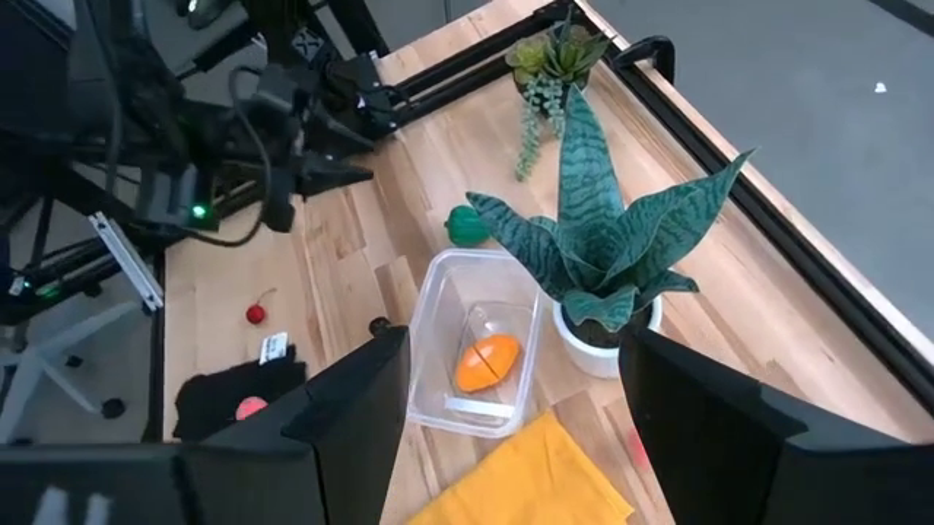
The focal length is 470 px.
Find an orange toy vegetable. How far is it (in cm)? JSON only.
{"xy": [488, 359], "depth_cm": 47.7}
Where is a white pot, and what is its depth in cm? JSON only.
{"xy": [594, 359], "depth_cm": 42.2}
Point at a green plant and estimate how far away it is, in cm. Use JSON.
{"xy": [607, 271], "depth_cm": 34.8}
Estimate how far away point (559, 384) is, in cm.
47.4
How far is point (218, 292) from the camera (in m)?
0.661
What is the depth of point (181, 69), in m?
0.900
